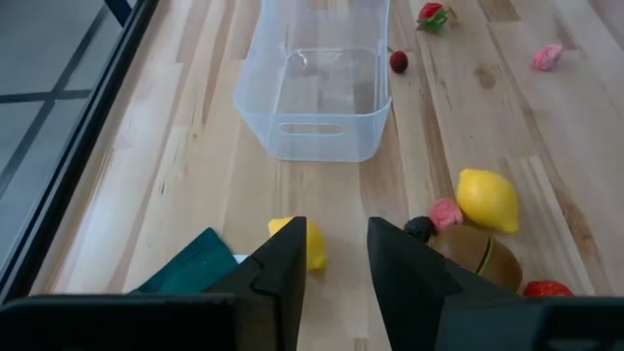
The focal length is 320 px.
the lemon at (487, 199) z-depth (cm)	25.8
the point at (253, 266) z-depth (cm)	6.9
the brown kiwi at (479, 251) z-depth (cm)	22.9
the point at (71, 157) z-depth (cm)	35.7
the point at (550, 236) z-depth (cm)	27.0
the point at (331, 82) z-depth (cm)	38.9
